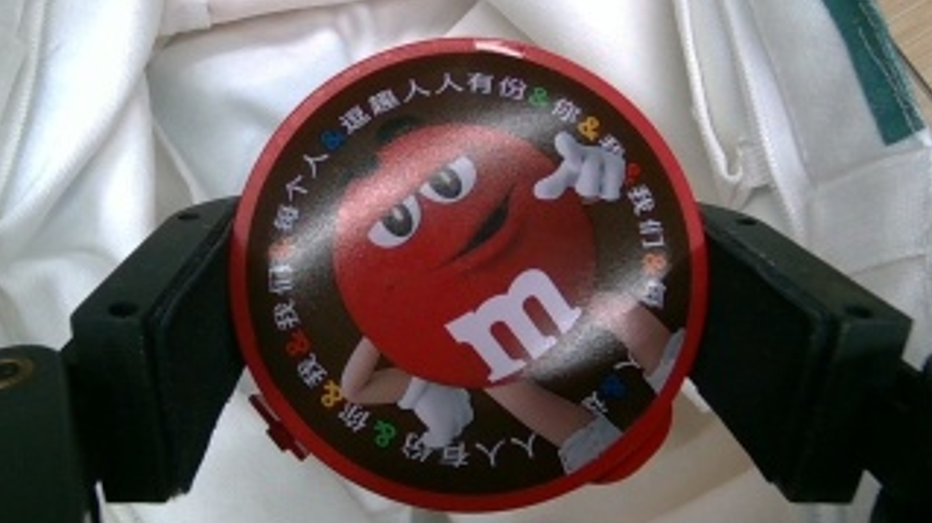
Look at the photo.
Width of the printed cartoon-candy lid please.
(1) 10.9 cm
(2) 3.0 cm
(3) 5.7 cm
(3)
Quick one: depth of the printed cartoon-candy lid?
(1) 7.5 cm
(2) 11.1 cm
(1)
